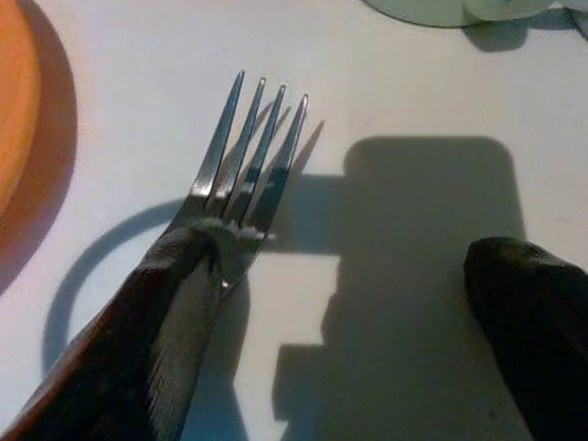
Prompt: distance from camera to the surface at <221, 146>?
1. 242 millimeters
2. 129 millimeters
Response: 2. 129 millimeters

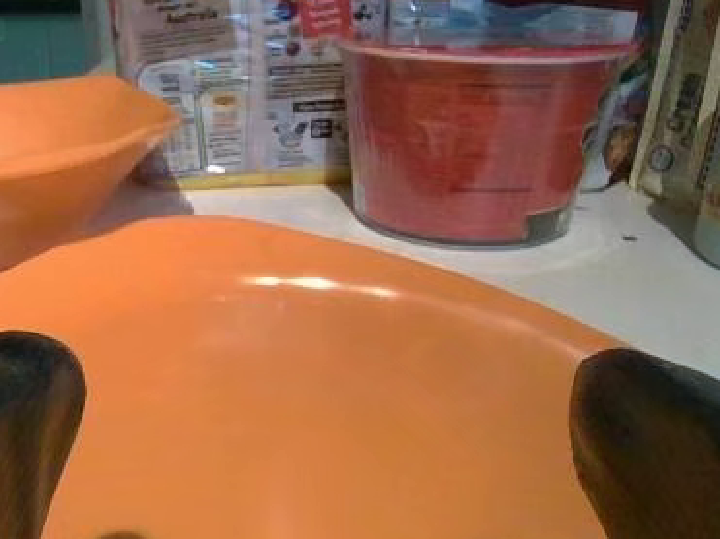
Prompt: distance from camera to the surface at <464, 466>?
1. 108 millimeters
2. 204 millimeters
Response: 2. 204 millimeters

